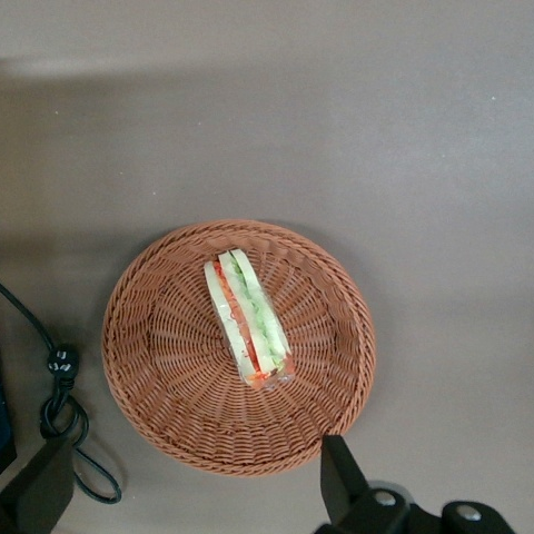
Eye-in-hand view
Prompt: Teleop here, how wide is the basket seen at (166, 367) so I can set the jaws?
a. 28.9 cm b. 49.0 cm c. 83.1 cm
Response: a. 28.9 cm

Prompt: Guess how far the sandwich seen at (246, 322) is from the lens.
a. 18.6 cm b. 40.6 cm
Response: b. 40.6 cm

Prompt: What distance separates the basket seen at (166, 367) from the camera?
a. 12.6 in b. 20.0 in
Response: b. 20.0 in

